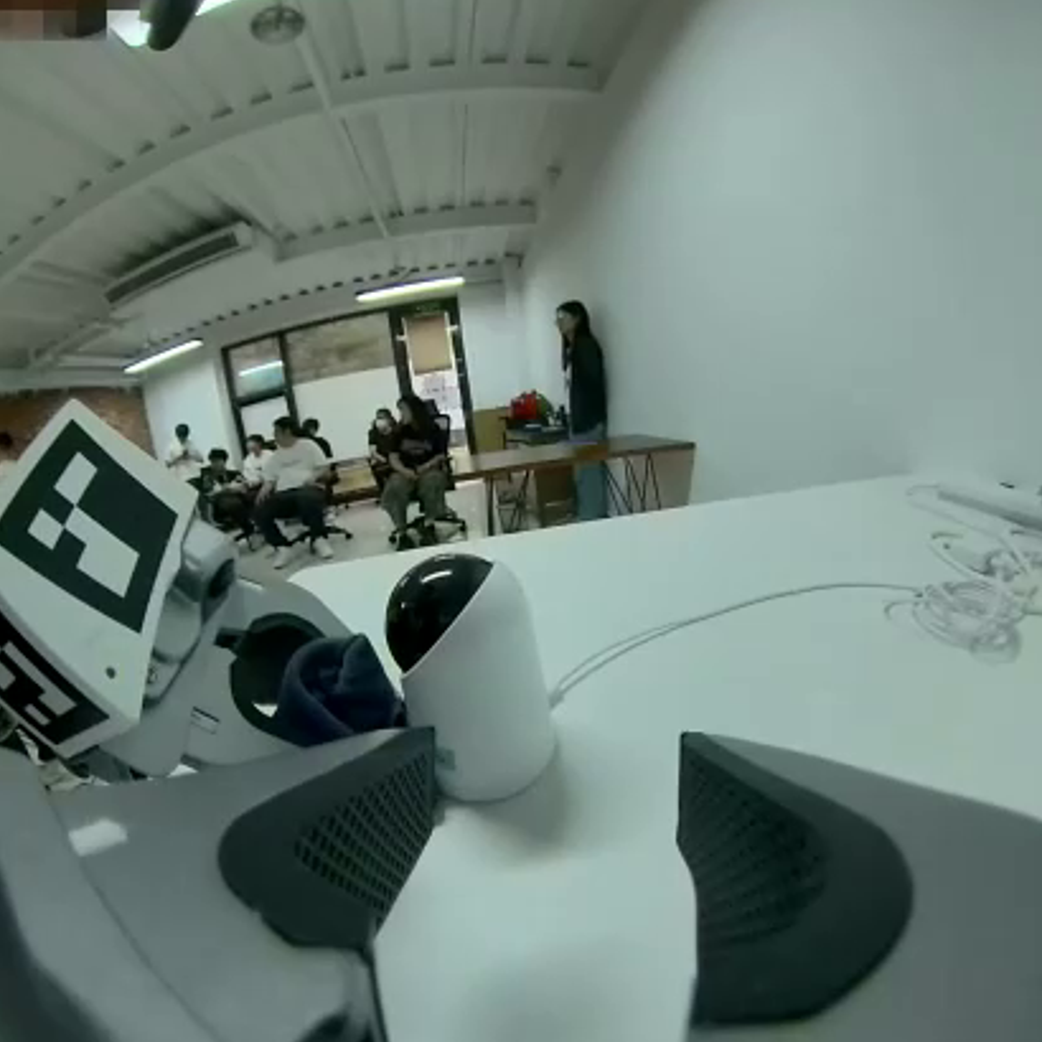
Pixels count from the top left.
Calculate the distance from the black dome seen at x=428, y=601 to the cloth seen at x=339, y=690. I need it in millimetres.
roughly 63 millimetres
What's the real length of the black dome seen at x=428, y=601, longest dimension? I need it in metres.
It's about 0.050 metres long.
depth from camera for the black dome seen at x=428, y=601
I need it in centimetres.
Around 15.1 centimetres.
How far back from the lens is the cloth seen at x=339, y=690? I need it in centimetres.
I'd say 15.5 centimetres.
